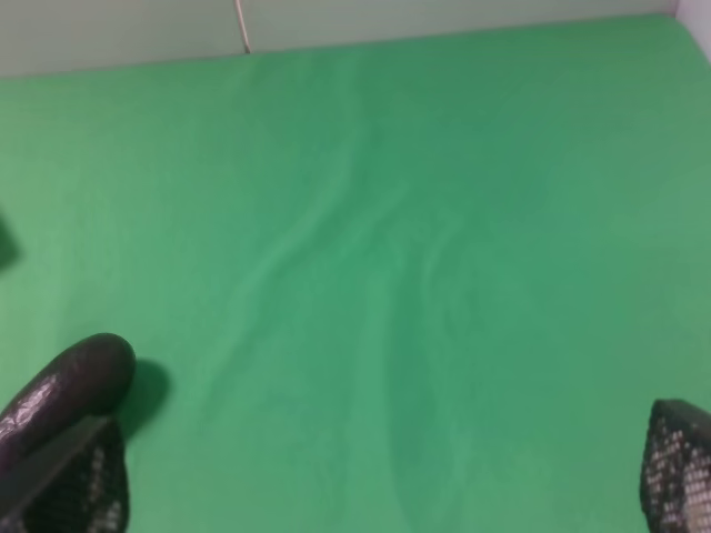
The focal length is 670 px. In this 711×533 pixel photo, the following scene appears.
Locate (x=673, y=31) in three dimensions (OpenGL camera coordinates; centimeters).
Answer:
(29.7, 22.2, -64.2)

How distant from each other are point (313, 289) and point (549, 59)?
33.2cm

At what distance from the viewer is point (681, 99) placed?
0.574 metres

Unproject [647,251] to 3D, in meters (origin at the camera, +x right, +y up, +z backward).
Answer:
(0.197, 0.011, -0.464)

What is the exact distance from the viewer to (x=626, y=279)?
1.473 feet

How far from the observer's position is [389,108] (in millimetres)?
578

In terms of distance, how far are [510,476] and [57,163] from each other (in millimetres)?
417

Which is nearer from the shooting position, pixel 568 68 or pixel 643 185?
pixel 643 185

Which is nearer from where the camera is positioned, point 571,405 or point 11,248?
point 571,405

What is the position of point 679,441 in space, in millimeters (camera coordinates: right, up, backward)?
(48, -26, -101)

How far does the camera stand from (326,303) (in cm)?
44.3

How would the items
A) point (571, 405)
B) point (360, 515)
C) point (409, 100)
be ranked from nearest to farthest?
point (360, 515)
point (571, 405)
point (409, 100)

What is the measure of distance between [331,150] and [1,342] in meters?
0.273

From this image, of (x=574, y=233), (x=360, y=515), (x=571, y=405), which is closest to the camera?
(x=360, y=515)

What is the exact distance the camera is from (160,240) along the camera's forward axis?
0.486m

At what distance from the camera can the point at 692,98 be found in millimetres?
575

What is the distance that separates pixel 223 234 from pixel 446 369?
0.622ft

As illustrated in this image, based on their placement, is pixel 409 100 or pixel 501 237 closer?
pixel 501 237

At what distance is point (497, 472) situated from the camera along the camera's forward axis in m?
0.365

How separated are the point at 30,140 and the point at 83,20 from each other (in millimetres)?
118

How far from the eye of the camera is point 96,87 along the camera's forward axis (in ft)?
2.008

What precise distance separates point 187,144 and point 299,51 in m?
0.157

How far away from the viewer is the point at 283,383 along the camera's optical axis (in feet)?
1.327
